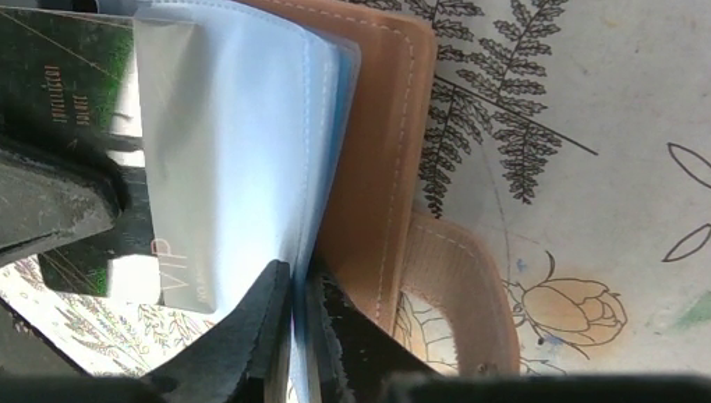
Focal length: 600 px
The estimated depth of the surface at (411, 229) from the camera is 13.5 cm.
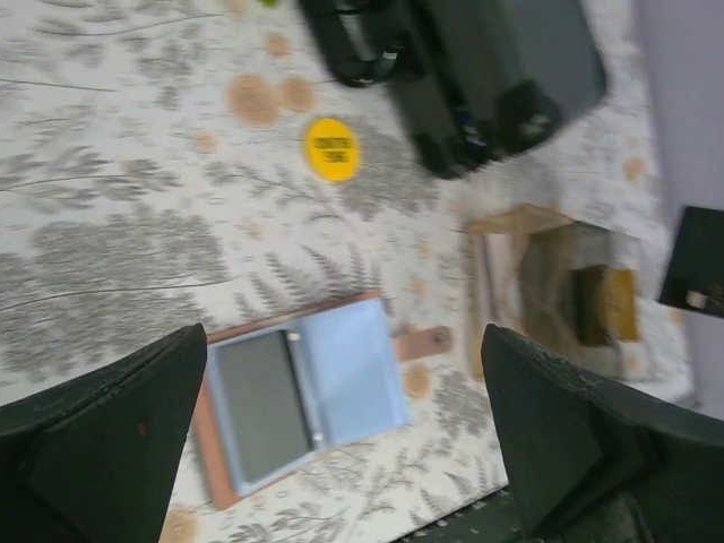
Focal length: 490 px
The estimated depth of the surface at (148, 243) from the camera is 28.9 cm.
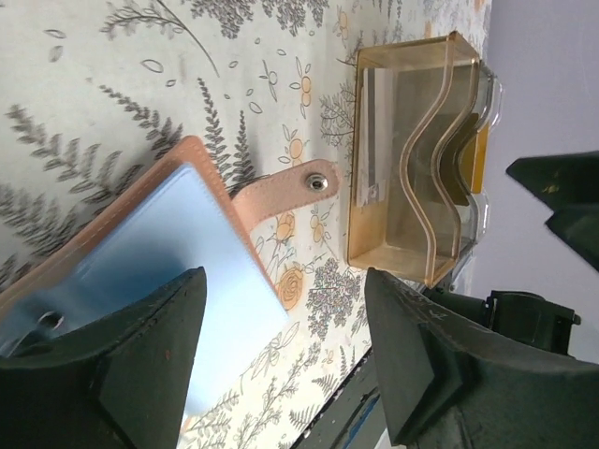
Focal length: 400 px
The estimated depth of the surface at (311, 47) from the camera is 22.8 cm.
